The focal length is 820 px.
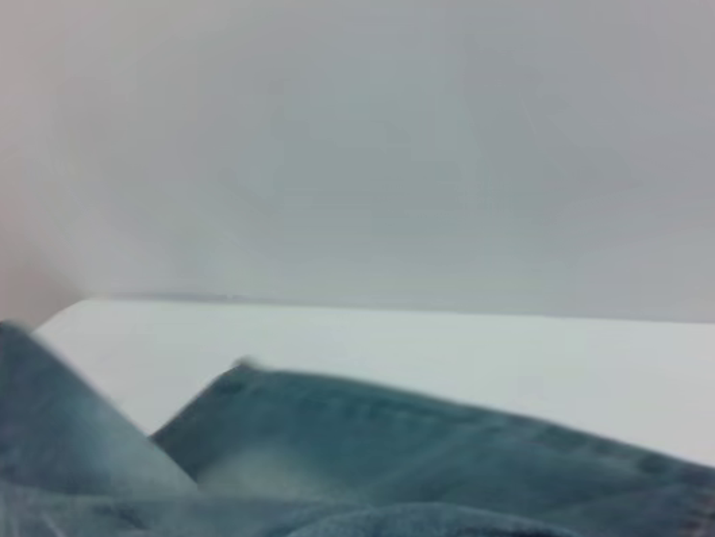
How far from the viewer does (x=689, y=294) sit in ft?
1.439

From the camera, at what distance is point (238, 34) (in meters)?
0.523

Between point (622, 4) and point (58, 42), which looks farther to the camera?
point (58, 42)

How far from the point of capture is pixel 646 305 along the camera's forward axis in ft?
1.504

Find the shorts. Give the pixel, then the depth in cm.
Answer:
(384,475), 43.2 cm

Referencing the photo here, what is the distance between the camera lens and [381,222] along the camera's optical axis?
54.5 centimetres

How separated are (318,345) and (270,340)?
5.5cm

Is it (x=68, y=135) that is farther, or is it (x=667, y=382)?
(x=68, y=135)

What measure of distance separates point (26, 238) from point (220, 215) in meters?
0.333

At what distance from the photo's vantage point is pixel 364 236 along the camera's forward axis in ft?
1.851

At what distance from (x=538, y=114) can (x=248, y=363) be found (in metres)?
0.307

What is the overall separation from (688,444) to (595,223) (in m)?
0.129

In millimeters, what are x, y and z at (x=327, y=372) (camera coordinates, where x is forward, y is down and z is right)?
(559, 71, -20)

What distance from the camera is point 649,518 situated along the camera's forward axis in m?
0.341

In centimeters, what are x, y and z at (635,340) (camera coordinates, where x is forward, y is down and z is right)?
(45.3, 4.0, 15.4)

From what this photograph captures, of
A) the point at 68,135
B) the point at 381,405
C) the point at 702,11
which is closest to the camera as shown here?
the point at 702,11

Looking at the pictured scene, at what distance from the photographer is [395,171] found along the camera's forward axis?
50.9 centimetres

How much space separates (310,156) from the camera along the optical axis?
548 millimetres
